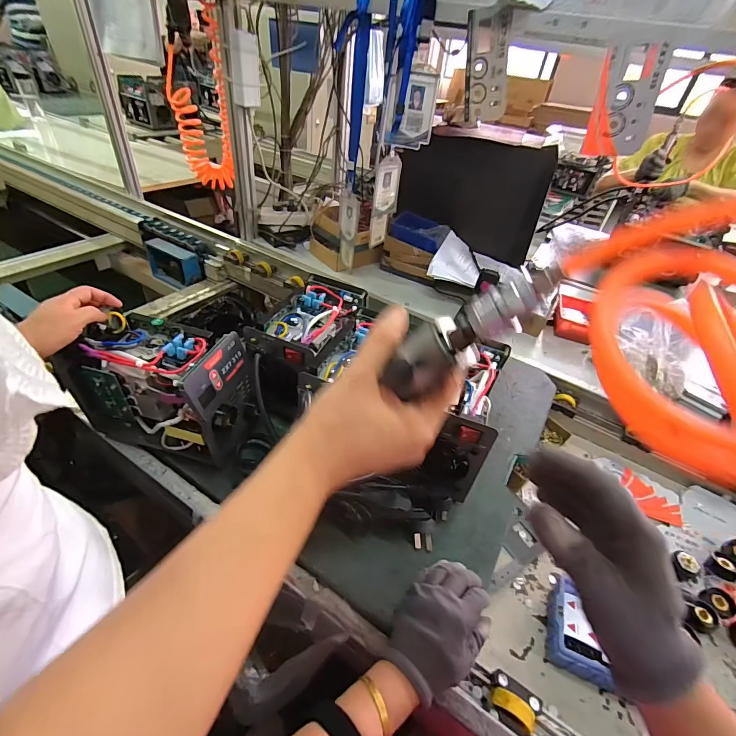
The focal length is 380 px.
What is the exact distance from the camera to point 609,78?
54.2 cm

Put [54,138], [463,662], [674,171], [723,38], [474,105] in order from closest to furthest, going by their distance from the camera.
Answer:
[463,662] < [723,38] < [474,105] < [674,171] < [54,138]

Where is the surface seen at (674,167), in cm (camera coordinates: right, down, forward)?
(122.9, -80.3, 150.3)

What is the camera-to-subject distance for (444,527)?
0.517 metres

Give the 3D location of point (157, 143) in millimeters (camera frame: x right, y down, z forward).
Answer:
(-1123, -1194, 2000)

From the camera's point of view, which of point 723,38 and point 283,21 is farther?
point 283,21

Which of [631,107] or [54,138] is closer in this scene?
[631,107]

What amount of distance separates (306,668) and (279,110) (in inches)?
51.48

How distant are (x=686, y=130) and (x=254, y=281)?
1774 mm

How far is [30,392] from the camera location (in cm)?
17.1

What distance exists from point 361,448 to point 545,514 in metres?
0.129

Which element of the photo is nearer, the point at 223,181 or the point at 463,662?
the point at 463,662

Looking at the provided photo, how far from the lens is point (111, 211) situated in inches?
48.20

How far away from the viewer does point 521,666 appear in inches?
18.55

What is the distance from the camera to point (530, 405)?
759 mm

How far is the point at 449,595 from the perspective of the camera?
0.402m

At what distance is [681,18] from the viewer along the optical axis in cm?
48.6

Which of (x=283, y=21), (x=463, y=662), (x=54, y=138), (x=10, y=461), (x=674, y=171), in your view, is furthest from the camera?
(x=54, y=138)

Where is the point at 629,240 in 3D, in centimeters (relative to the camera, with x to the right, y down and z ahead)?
(11.3, -5.5, 16.2)

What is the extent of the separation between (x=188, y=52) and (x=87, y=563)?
1095 mm

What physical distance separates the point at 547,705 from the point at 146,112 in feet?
9.455

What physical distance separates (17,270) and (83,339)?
926 millimetres

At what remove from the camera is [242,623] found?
177 mm
